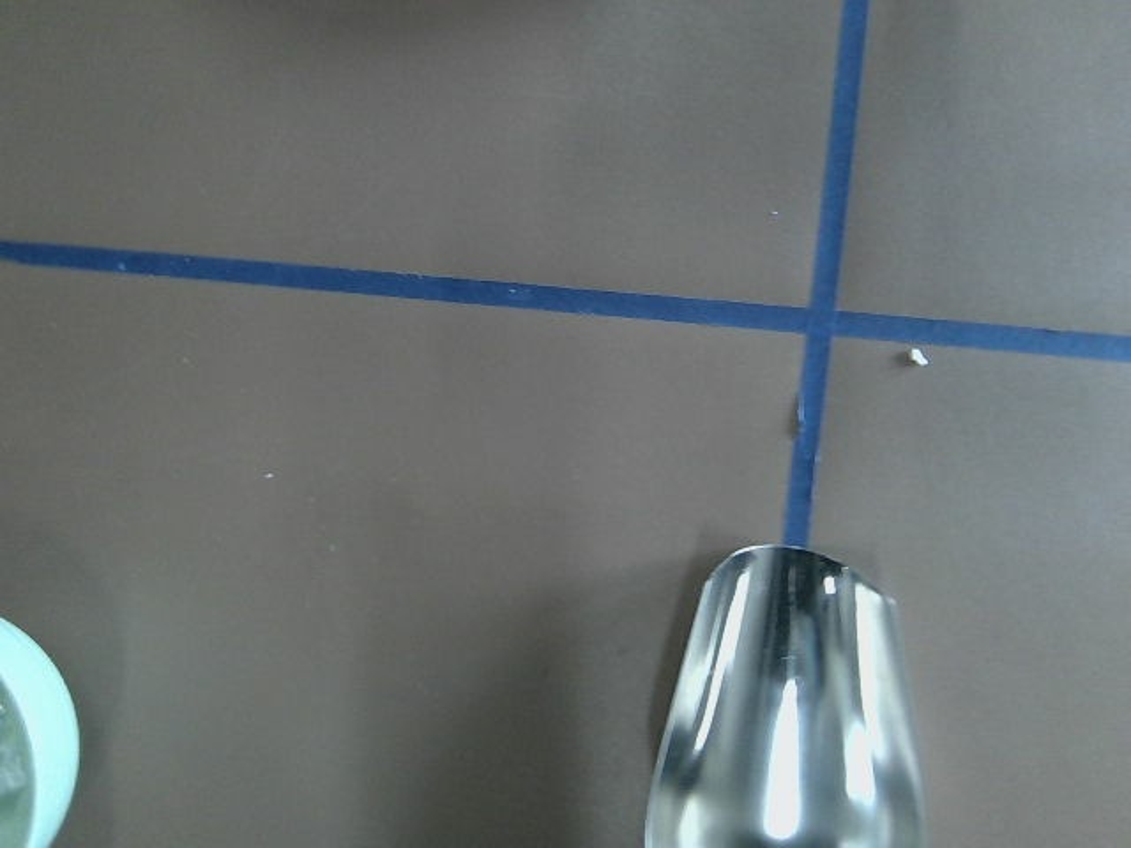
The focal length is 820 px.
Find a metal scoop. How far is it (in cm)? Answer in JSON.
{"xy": [787, 749], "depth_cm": 30.2}
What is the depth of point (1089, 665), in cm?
31.8
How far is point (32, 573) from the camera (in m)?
0.35
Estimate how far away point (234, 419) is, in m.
0.34
